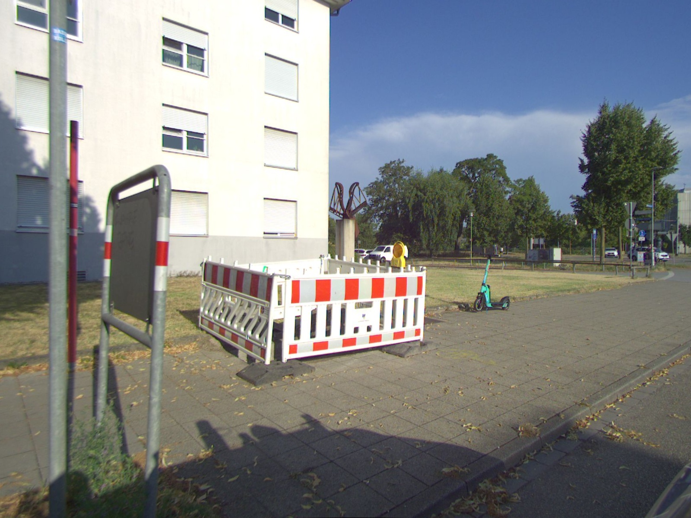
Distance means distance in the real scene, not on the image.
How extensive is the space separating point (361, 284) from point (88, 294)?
7685mm

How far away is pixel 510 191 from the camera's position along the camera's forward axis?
61107 millimetres

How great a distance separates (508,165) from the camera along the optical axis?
5860 centimetres

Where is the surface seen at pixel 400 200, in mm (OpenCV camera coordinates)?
(7588, -7649, 58225)

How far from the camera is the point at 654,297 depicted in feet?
39.7

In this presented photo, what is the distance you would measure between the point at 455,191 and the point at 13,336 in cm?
4746

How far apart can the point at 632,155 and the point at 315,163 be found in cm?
2430

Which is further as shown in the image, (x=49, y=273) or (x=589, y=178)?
(x=589, y=178)

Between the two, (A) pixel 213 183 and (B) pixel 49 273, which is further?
(A) pixel 213 183

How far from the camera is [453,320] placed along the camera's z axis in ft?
26.6

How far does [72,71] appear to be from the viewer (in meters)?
1.76

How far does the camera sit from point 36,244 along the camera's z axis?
39.7ft

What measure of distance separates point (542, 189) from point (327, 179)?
2005 inches

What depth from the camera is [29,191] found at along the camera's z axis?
12.0m

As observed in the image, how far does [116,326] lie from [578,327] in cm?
762

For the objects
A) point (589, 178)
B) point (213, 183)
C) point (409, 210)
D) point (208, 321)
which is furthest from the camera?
point (409, 210)

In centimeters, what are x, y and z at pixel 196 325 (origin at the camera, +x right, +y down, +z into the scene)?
(-223, 96, 651)

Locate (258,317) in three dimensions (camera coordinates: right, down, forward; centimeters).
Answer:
(-122, 80, 612)

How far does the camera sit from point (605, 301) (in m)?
11.2

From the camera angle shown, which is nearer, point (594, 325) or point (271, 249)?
point (594, 325)

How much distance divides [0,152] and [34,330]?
26.2 feet

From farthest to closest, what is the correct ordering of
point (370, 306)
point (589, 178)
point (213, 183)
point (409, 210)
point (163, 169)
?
point (409, 210) > point (589, 178) > point (213, 183) > point (163, 169) > point (370, 306)

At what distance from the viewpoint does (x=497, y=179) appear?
5053 cm
